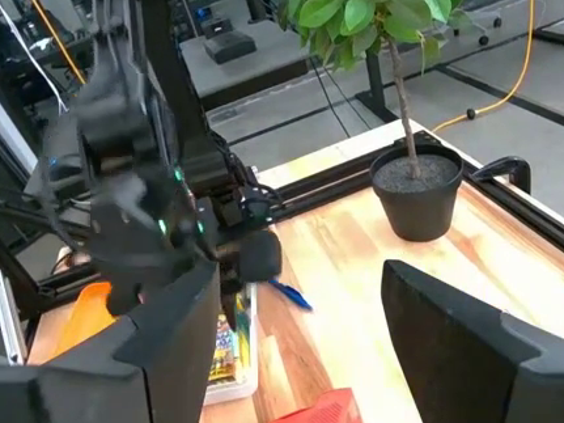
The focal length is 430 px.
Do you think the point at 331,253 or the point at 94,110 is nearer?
the point at 94,110

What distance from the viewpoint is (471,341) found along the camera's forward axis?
0.229ft

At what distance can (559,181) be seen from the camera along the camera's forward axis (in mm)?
1903

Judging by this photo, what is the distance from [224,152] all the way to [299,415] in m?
0.40

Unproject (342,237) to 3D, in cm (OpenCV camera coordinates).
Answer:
(9.2, 4.0, 66.2)

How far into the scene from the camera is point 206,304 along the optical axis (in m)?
0.09

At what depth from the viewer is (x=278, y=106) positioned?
344.6 cm

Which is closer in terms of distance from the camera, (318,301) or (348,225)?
(318,301)

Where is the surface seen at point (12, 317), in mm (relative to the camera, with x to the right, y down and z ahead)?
(-410, 161, 631)

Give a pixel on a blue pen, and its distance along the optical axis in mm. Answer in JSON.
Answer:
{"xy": [287, 291], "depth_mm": 591}

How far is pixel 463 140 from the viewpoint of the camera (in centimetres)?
237.5

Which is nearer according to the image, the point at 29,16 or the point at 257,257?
the point at 257,257

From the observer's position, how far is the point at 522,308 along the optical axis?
1.583 feet

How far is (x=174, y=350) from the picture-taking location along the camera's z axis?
0.07 m

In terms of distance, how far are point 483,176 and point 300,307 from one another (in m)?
0.34

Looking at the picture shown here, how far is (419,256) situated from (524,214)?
0.15m

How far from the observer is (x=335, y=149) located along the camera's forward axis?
2.854ft

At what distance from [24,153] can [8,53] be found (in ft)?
2.77
